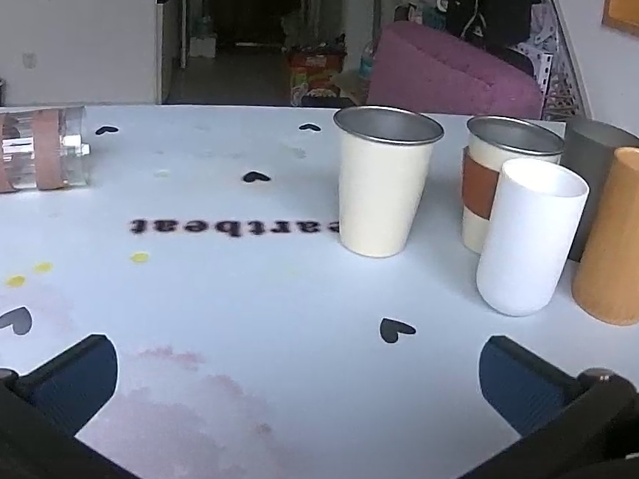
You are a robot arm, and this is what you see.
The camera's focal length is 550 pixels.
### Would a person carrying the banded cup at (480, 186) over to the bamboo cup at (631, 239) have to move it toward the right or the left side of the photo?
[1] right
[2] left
1

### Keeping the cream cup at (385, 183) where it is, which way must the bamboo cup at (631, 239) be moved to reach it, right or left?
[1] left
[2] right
1

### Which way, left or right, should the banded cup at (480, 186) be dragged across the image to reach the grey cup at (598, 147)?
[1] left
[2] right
2

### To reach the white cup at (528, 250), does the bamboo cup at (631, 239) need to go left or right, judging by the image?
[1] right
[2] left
2

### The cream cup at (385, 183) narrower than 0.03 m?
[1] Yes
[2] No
2

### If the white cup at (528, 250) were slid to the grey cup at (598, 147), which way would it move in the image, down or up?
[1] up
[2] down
1

